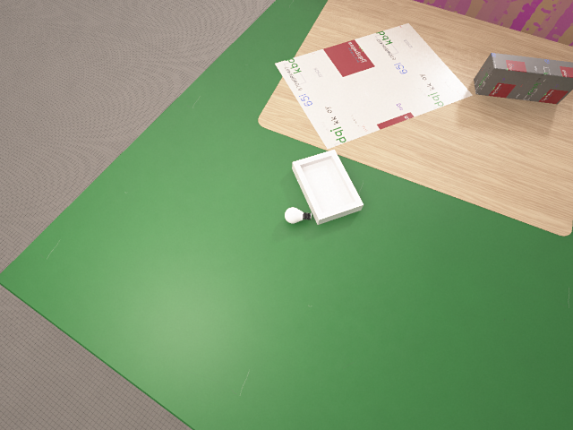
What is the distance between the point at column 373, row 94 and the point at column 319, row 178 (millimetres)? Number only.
211

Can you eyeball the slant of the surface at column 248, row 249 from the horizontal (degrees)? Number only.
0

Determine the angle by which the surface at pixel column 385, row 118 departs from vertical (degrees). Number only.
90

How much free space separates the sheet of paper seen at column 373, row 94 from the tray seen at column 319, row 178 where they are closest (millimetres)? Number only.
15

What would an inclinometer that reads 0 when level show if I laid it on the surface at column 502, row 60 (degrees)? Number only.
0

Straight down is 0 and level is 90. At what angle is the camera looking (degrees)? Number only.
26

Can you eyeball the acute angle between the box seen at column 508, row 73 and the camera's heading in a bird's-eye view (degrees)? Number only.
87

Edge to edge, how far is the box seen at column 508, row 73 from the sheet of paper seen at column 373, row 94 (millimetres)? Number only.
6

